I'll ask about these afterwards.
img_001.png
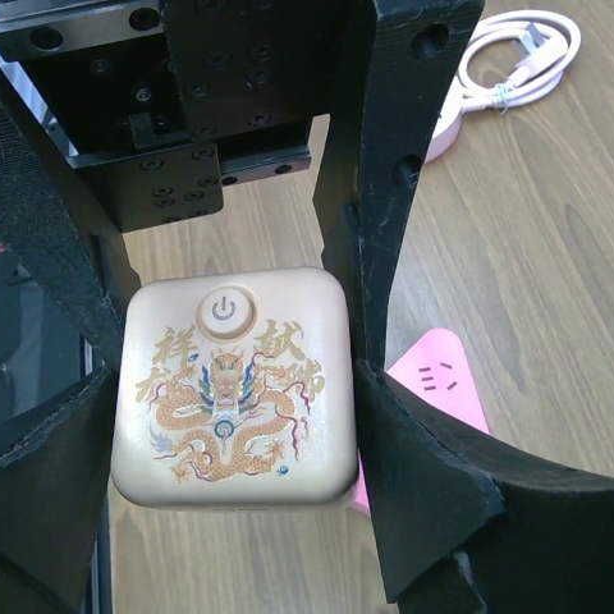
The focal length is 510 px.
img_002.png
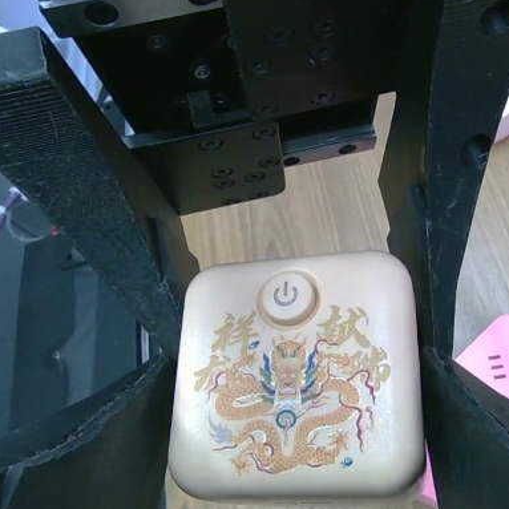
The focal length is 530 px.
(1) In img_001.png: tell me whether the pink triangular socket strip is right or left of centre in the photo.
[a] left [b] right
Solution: [b] right
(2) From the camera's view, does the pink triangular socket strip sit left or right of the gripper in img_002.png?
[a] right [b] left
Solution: [a] right
